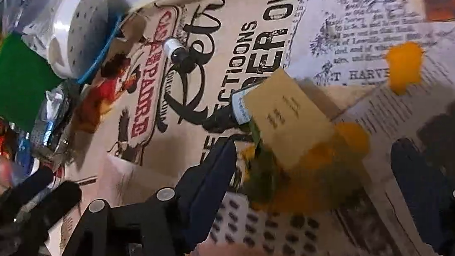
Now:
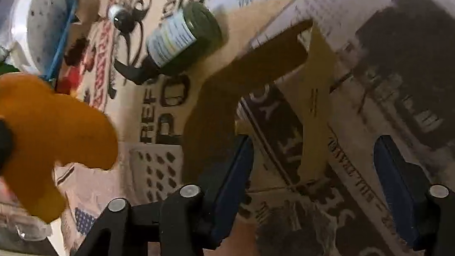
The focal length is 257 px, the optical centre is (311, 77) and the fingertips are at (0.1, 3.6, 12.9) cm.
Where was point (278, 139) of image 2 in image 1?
[348, 207]
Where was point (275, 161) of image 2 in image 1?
[343, 223]
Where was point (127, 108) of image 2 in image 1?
[187, 149]
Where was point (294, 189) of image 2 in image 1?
[356, 244]
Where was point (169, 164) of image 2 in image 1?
[231, 210]
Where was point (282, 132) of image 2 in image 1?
[351, 202]
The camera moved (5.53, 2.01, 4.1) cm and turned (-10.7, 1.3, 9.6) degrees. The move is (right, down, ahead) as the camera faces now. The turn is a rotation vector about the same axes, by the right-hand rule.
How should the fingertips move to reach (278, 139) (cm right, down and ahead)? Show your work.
In image 1: (348, 207)
Lens distortion: too large to triangulate
Depth by eye ≈ 14.9 cm
Right of the camera = (x - centre x) × depth / focal length = (278 - 311) × 14.9 / 257 = -1.9 cm
Down from the camera = (y - centre y) × depth / focal length = (139 - 77) × 14.9 / 257 = 3.6 cm
Offset = (right, down, depth) - fingertips = (-1.9, 3.6, 14.9) - (0.1, 3.6, 12.9) = (-2.0, 0.0, 2.0) cm
Between the fingers? no
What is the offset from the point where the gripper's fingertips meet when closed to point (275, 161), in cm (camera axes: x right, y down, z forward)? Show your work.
In image 1: (343, 223)
Lens distortion: too large to triangulate
Depth by eye ≈ 14.5 cm
Right of the camera ≈ -2.1 cm
Down from the camera ≈ 4.9 cm
Offset = (right, down, depth) - fingertips = (-2.1, 4.9, 14.5) - (0.1, 3.6, 12.9) = (-2.2, 1.3, 1.6) cm
Between the fingers? maybe
